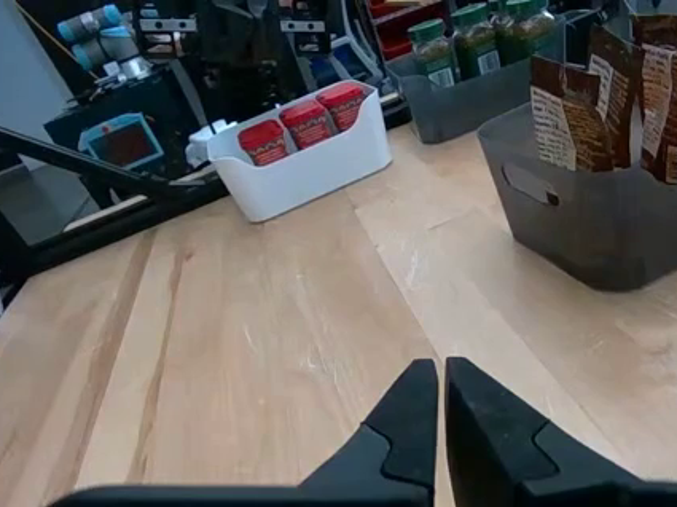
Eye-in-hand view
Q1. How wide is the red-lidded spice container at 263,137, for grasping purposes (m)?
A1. Close to 0.046 m.

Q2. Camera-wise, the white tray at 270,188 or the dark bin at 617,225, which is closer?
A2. The dark bin, by the look of it.

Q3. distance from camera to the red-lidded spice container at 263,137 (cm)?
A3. I'd estimate 54.1 cm.

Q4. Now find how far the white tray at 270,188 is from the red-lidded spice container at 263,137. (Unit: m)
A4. approx 0.053 m

